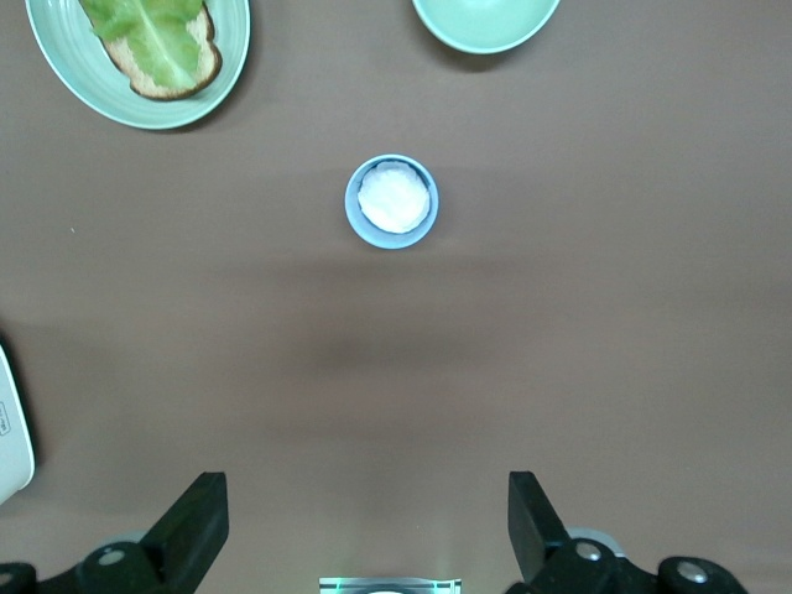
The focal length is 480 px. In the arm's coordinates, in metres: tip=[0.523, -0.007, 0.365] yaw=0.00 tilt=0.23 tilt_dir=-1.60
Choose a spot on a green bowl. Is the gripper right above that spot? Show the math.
Green bowl: pixel (472, 25)
Spot straight below the gripper: (391, 251)
Gap right in the picture ≈ 0.080 m
Gap up in the picture ≈ 0.214 m
Picture right, in the arm's axes = (cos(yaw), sin(yaw)) = (cos(0.00), sin(0.00)) = (1.000, 0.000)
Picture up, in the arm's axes = (-sin(yaw), cos(yaw)) = (0.000, 1.000)
Move = gap right × picture right + gap up × picture up = 0.080 × (1.000, 0.000) + 0.214 × (0.000, 1.000) = (0.080, 0.214) m
Target = tip + move = (0.523, -0.007) + (0.080, 0.214) = (0.603, 0.207) m
Length of the move = √(0.080² + 0.214²) = 0.228 m
Lined up (within 0.02 m)? 0.228 ≥ 0.02, so no
